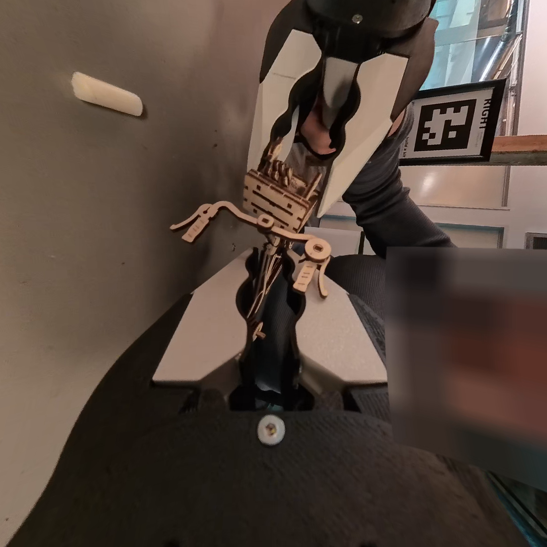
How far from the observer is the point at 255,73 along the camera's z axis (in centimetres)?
22.5

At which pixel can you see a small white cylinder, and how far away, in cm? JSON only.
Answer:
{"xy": [106, 93], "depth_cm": 10.4}

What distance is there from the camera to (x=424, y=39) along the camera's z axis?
133mm

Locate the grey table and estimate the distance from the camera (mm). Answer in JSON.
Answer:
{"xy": [89, 236], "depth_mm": 115}

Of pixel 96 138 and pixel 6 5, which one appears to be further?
pixel 96 138

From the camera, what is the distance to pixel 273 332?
38.1 cm

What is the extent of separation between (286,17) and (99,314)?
0.209 meters

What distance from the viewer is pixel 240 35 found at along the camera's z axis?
0.638 ft

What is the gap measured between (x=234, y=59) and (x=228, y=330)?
0.230 m

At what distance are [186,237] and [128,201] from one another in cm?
5.6

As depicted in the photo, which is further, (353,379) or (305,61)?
(305,61)

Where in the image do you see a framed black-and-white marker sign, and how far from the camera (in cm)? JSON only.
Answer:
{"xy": [449, 124], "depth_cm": 76.1}

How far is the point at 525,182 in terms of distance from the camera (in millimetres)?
2970

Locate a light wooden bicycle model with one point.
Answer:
[266,284]

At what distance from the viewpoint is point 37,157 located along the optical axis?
0.093 meters

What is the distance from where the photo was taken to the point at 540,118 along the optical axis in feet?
9.976

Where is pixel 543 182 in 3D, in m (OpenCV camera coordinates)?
(3.419, -1.156, 2.907)

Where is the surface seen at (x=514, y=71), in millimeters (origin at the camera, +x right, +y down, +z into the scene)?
(3567, -2978, 3390)

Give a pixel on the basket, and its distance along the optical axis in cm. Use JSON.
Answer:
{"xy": [276, 198], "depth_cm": 11.5}

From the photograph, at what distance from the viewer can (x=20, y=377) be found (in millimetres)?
99

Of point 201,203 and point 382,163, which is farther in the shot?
point 382,163

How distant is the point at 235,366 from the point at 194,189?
149 millimetres
